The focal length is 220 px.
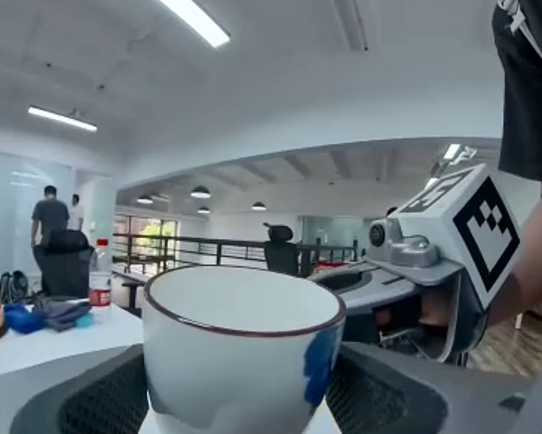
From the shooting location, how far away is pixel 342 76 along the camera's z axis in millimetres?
2630

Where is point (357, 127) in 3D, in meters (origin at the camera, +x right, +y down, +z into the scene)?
(1.011, -1.050, 2.514)

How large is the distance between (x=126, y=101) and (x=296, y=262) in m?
4.594

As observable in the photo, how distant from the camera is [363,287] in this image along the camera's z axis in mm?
136

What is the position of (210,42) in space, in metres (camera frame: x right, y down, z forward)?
(-0.535, -1.700, 1.841)

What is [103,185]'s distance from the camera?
4.423 metres

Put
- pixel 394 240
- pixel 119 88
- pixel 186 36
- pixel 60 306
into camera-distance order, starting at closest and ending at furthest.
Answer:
1. pixel 394 240
2. pixel 60 306
3. pixel 186 36
4. pixel 119 88

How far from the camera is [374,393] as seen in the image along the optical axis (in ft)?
0.176

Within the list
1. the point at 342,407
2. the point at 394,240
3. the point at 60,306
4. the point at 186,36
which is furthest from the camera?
the point at 186,36

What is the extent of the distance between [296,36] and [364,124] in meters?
1.586

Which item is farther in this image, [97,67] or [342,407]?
[97,67]

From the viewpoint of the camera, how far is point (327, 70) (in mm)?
2722

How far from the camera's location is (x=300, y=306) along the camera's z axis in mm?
83

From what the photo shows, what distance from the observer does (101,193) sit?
4389 millimetres

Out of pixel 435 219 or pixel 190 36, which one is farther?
pixel 190 36

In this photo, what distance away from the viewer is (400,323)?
130 millimetres

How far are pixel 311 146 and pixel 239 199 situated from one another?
3117mm

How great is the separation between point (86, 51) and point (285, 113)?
328.8 cm

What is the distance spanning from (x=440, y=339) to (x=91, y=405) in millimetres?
188

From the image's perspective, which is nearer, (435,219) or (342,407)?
(342,407)

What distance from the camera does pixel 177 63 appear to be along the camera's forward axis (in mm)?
3116

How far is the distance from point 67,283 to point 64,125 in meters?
4.576

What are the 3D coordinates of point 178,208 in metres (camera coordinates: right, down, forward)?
(-2.283, -0.229, 5.296)
